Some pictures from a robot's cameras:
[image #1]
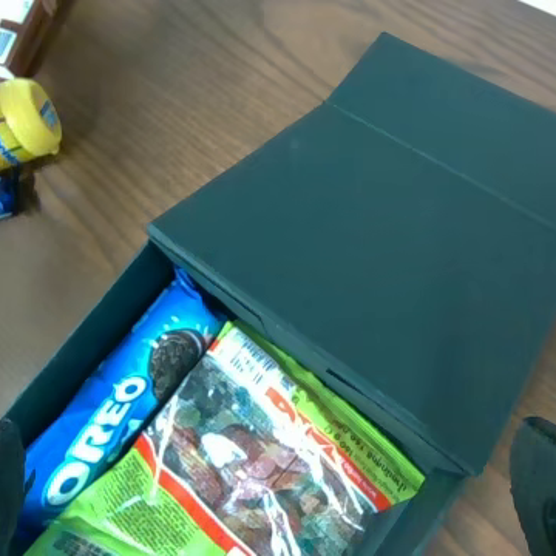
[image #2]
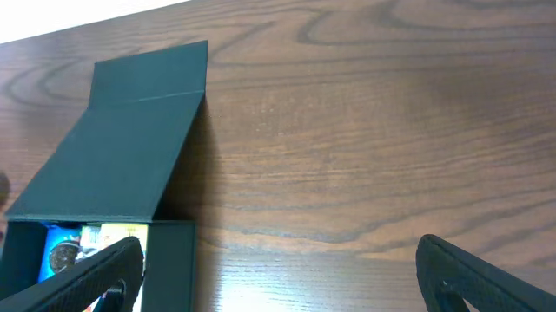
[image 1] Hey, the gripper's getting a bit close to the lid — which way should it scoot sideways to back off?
left
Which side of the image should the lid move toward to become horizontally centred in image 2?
right
